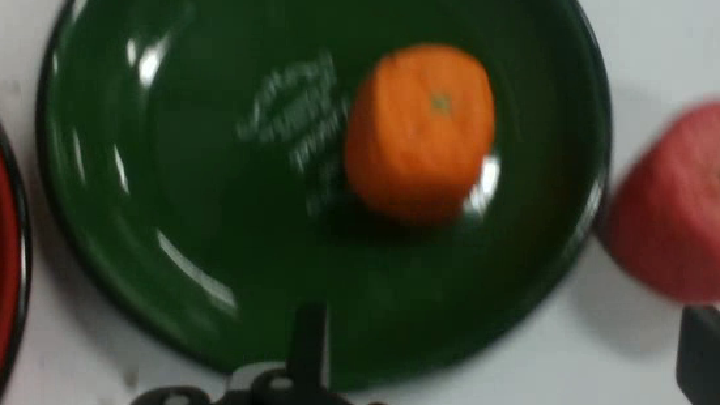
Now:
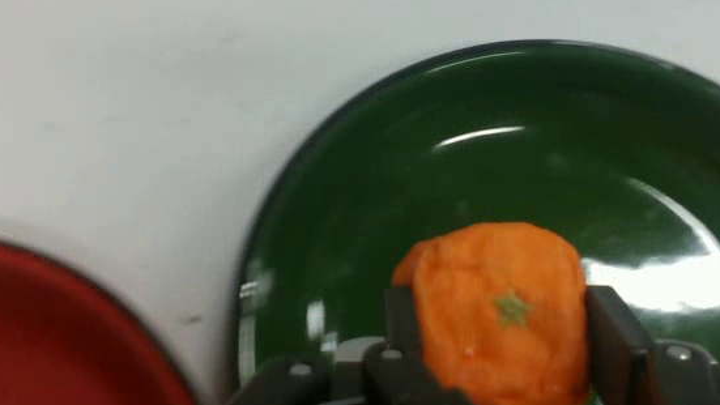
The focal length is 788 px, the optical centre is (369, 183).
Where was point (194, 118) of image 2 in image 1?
out of view
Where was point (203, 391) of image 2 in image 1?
[16, 145]
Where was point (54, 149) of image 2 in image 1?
out of view
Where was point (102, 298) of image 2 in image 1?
out of view
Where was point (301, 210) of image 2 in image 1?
out of view
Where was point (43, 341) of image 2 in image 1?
out of view
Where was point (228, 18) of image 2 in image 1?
out of view
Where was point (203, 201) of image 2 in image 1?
out of view
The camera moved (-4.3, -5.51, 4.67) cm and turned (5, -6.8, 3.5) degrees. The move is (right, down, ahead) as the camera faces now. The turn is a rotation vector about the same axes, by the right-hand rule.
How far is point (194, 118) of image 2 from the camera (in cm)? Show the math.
Same point in image 1: out of view, so can't triangulate
Depth by eye ≈ 33.3 cm
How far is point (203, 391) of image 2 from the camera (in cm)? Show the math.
Same point in image 1: (16, 145)
Lens distortion: small
Corrected for the turn = (16, 145) rotated by (-5, 6.8, -3.5) degrees = (123, 232)
Parallax in y = 232 − 391 = -159 px
Pixels from centre = 232 − 183 = 49 px
Depth = (focal length × move down − pixels from centre × move ahead) ÷ parallax = (788 × (-5.51) − 49 × 4.67) ÷ (-159) = (-4341.88 − 228.83) ÷ (-159) = -4570.71 ÷ (-159) = 28.7 cm
